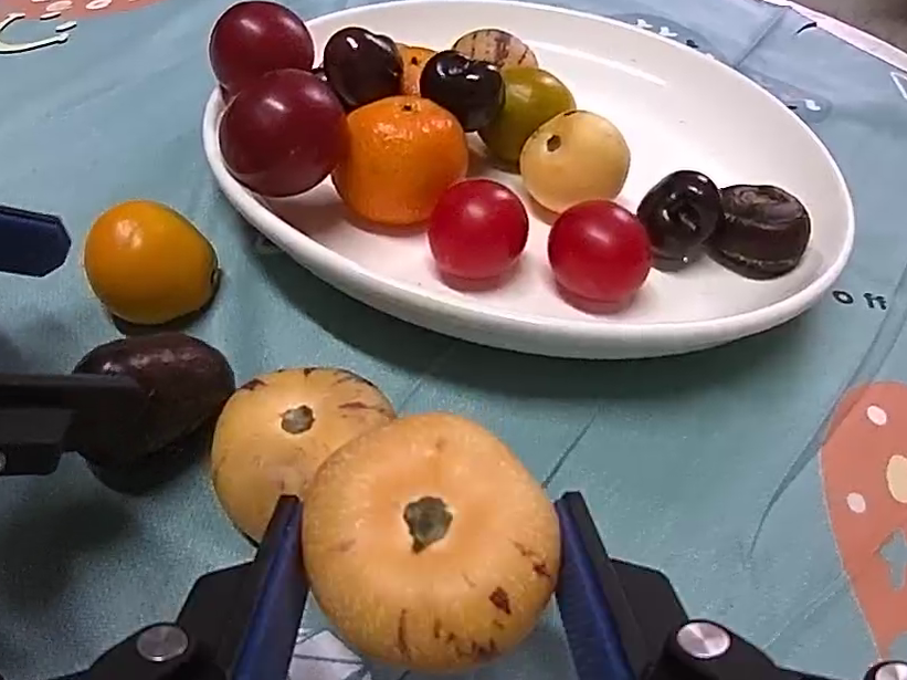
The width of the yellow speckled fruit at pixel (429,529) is forty millimetres.
